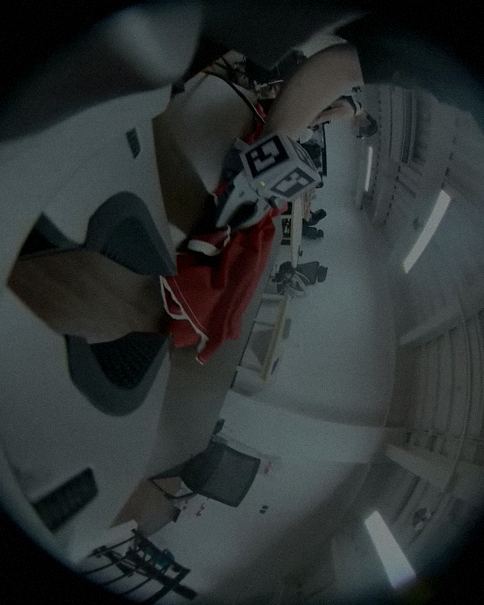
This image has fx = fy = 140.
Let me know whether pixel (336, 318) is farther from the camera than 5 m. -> no
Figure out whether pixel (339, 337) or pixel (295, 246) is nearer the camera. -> pixel (295, 246)
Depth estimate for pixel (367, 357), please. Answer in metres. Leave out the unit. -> 1.8
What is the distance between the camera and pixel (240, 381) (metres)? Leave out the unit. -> 2.2
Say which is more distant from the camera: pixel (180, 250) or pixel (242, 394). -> pixel (242, 394)
